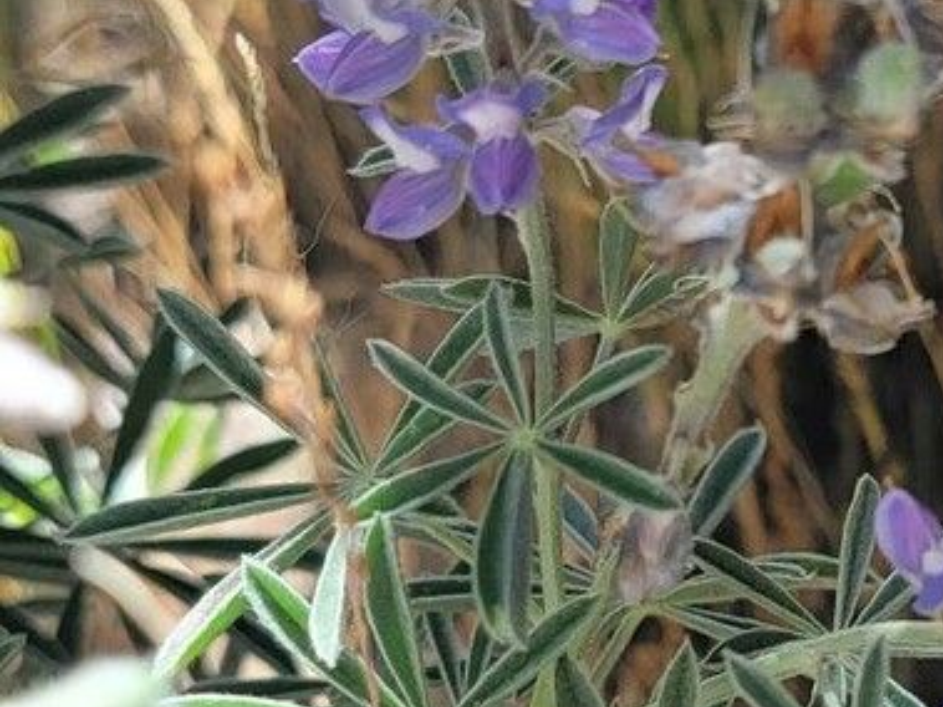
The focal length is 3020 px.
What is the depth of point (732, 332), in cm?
26.6
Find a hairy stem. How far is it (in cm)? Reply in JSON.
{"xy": [543, 397], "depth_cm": 29.5}
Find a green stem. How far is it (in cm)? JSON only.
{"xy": [857, 641], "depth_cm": 28.7}
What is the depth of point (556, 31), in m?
0.273
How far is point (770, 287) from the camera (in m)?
0.246
